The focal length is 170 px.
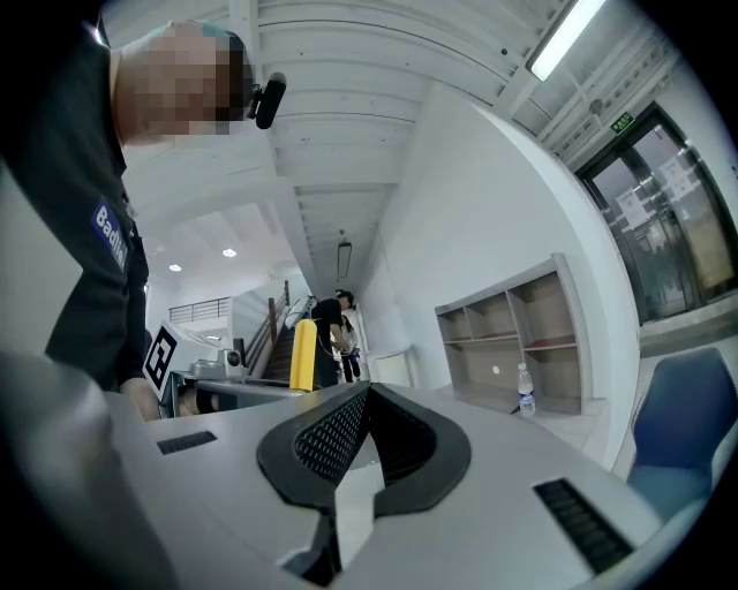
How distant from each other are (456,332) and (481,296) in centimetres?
42.7

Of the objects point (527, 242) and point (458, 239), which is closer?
point (527, 242)

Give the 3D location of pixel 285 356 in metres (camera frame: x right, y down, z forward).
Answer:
(-2.016, 1.414, 3.723)

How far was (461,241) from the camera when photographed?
1.01 meters

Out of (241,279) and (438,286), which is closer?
(438,286)

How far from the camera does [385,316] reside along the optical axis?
107.00 inches

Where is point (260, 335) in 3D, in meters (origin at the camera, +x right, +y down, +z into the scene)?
(-2.487, 0.884, 3.458)

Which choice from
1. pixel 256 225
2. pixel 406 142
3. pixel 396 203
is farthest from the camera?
pixel 256 225

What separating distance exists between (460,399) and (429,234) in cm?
120.1

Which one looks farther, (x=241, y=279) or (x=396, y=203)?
(x=241, y=279)

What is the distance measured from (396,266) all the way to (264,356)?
3399mm

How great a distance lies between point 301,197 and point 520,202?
1999 millimetres

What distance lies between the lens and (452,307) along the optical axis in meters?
1.06

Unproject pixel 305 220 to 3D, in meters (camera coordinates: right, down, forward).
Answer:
(-0.880, -1.002, 2.119)

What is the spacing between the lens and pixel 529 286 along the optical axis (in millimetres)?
616

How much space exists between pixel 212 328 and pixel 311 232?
4460 millimetres

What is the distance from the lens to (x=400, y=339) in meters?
2.25

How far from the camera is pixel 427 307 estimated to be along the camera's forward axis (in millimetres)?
1558

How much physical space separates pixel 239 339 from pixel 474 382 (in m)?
3.24

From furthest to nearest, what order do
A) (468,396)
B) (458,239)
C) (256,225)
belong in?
1. (256,225)
2. (458,239)
3. (468,396)

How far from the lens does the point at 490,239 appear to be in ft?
2.61

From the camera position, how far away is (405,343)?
214.2 centimetres

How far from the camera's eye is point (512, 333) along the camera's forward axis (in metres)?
0.68
